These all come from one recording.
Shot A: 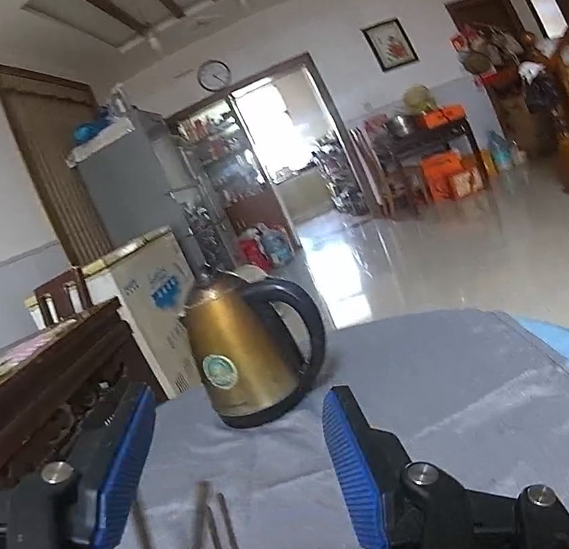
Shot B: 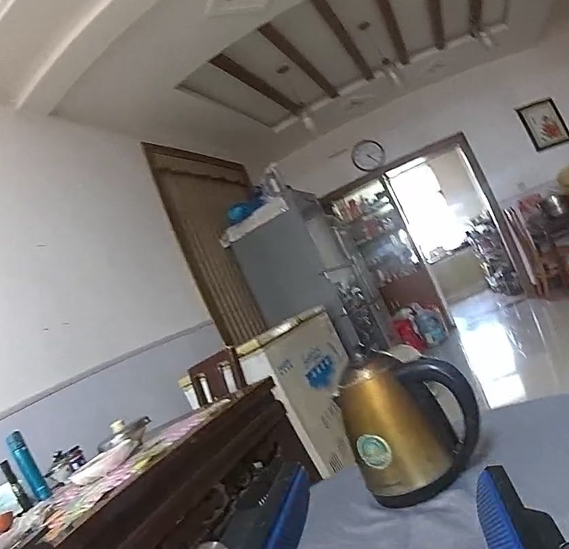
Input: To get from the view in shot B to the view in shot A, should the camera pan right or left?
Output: right
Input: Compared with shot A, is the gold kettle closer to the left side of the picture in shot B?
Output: no
